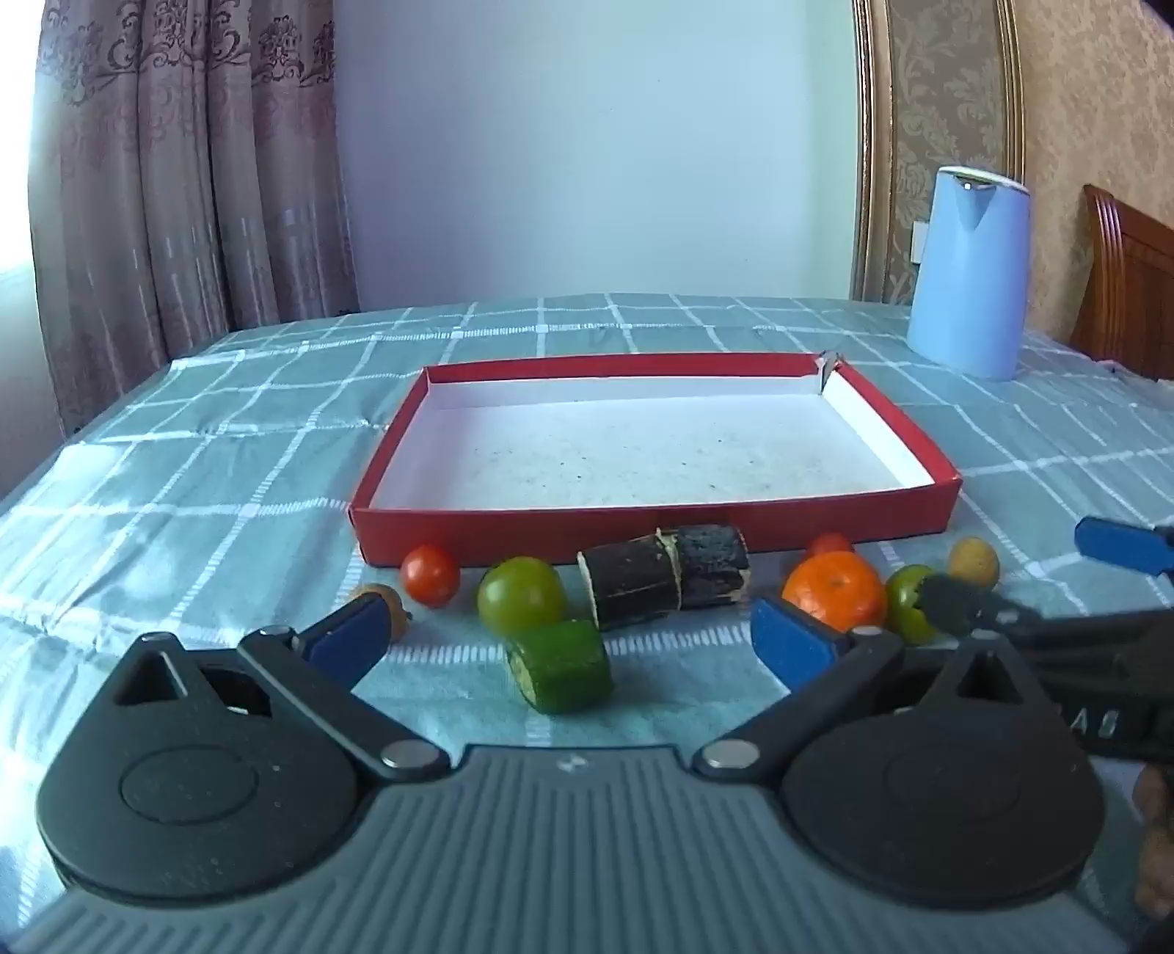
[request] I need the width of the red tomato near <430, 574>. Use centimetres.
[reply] Approximately 2.7 centimetres.
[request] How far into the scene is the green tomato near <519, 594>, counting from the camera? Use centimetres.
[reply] Its depth is about 20.4 centimetres.
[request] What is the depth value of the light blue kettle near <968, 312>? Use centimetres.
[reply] It's 47.3 centimetres away.
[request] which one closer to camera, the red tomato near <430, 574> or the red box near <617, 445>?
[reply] The red tomato is closer.
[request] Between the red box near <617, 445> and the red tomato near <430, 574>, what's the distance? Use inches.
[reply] Straight line: 6.5 inches.
